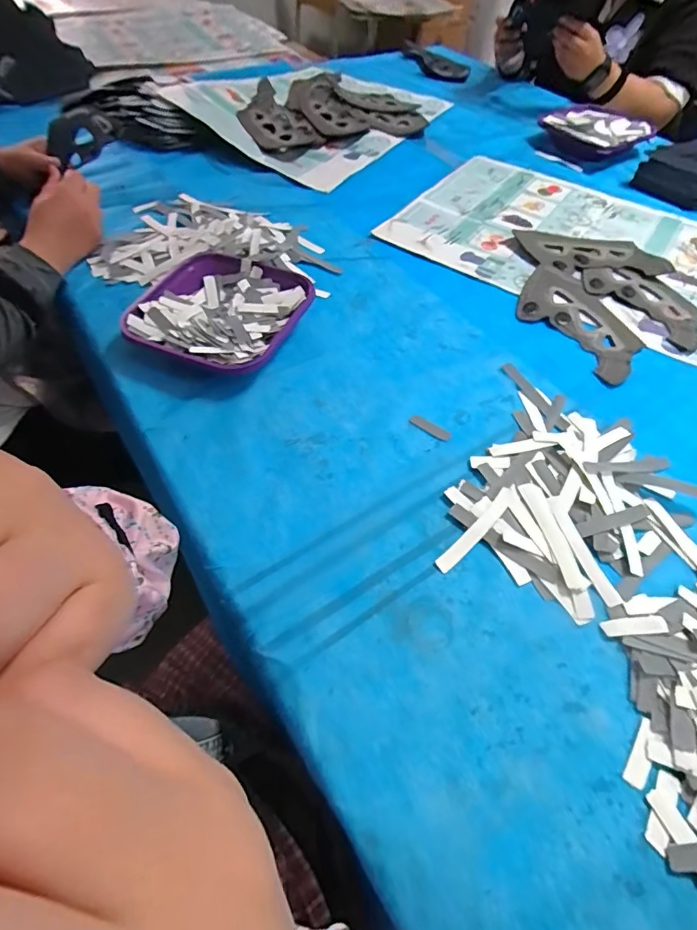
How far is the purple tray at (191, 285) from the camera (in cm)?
56.9
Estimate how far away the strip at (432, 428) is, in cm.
49.5
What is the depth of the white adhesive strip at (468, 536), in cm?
42.2
